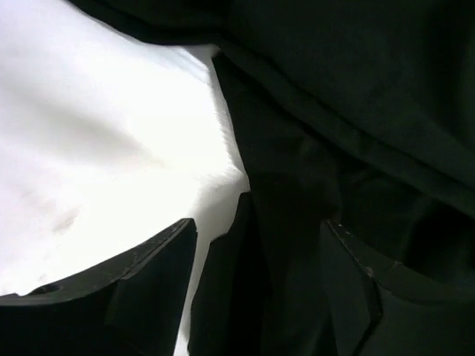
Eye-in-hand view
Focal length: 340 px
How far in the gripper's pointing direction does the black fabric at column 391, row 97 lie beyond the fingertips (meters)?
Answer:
0.06 m
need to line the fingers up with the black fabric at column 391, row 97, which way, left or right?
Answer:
right
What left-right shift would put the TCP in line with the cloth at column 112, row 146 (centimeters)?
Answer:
left: 7 cm
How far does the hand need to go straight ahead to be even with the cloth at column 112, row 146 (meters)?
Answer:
0.04 m
